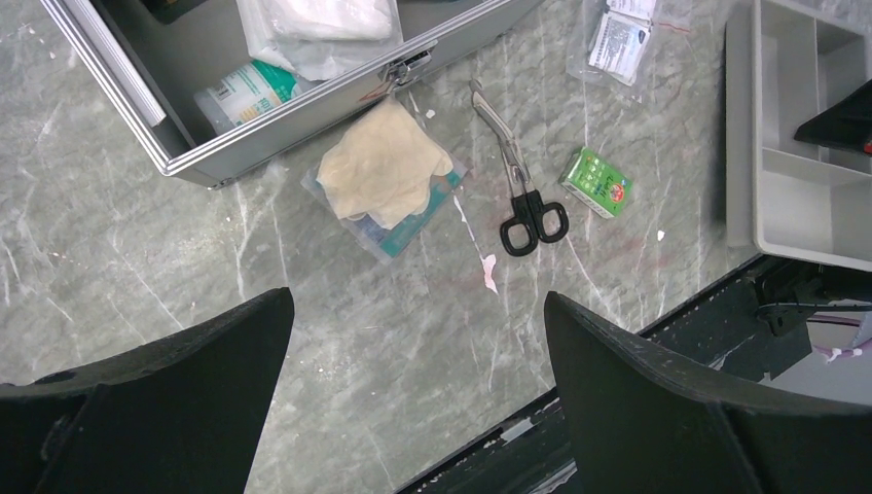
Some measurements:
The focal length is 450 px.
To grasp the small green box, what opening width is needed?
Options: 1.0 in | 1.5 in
1.5 in
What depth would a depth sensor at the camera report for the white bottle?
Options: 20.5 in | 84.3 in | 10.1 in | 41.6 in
10.1 in
